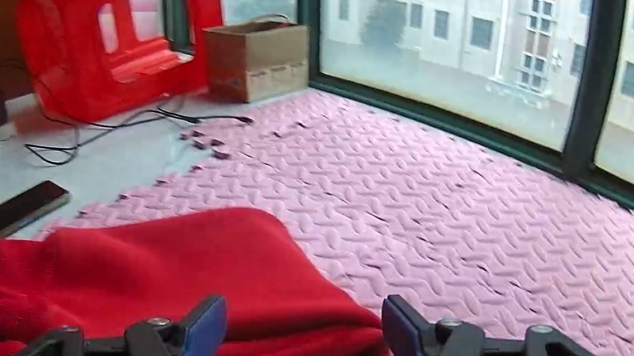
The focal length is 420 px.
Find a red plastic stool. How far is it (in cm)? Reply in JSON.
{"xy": [85, 76], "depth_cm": 66.1}
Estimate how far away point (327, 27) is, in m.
0.855
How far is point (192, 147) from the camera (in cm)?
62.4
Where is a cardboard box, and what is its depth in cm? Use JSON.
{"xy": [255, 61], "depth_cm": 77.0}
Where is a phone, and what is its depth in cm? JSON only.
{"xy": [4, 220], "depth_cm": 41.8}
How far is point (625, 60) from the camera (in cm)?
43.9
